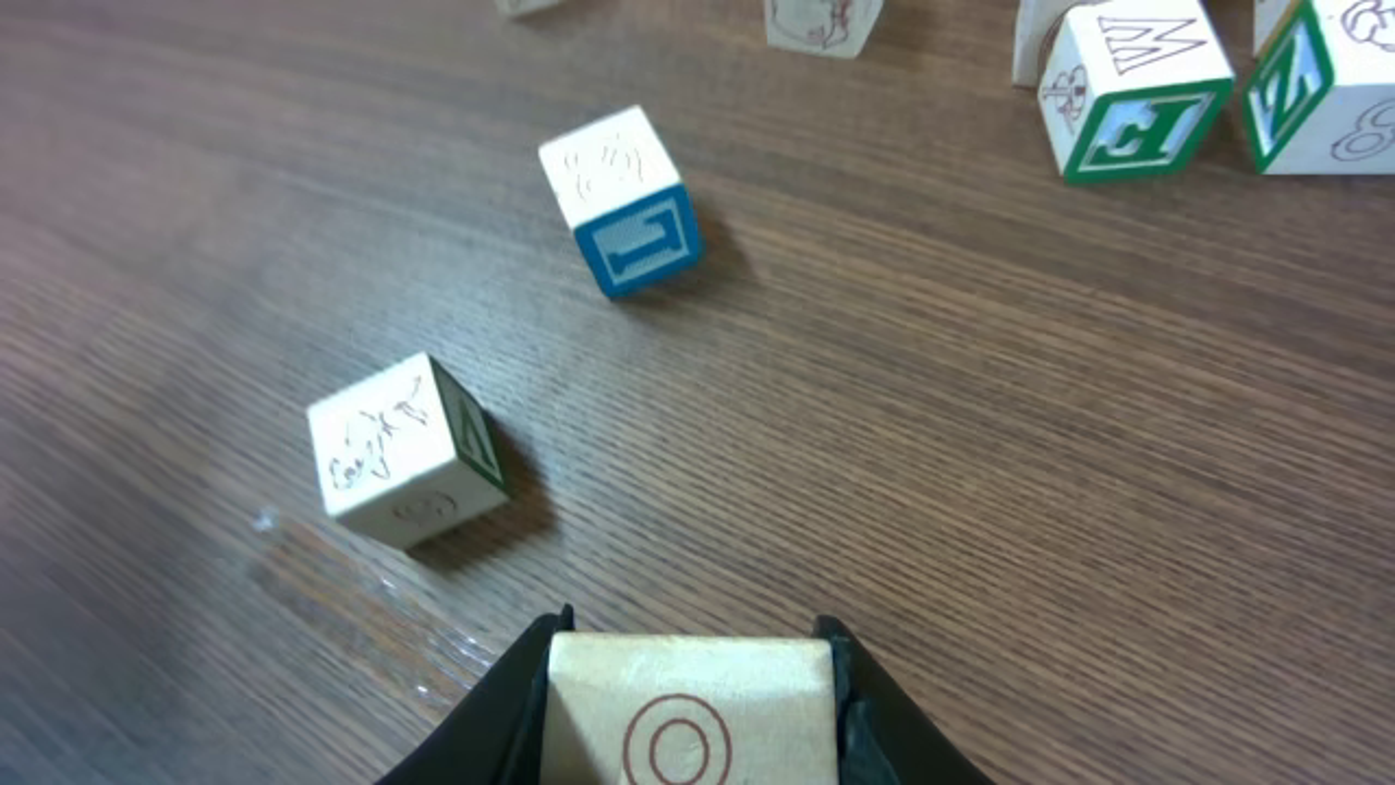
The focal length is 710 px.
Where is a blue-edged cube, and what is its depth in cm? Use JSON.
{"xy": [607, 164], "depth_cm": 17.4}
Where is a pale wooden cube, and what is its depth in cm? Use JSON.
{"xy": [399, 428], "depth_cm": 15.2}
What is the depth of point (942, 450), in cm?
16.0
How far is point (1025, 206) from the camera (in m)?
0.184
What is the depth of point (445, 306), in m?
0.204
